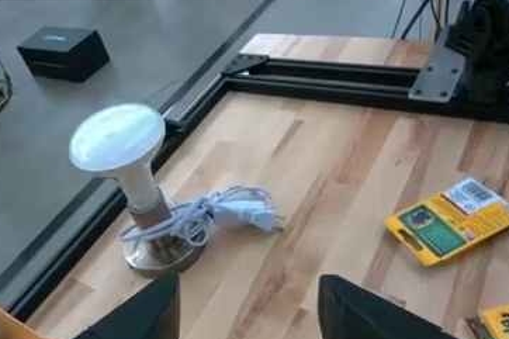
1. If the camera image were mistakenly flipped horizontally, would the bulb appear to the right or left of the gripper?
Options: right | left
right
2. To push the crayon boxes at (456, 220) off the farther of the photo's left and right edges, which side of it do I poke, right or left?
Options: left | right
right
